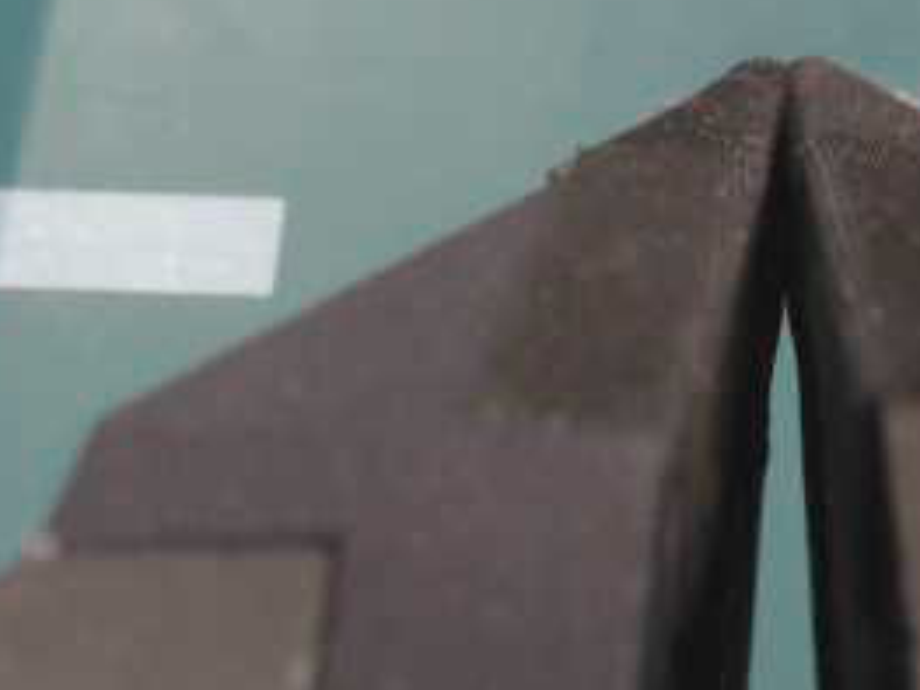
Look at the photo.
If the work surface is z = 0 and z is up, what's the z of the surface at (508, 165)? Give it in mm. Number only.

0

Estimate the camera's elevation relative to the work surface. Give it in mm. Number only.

261

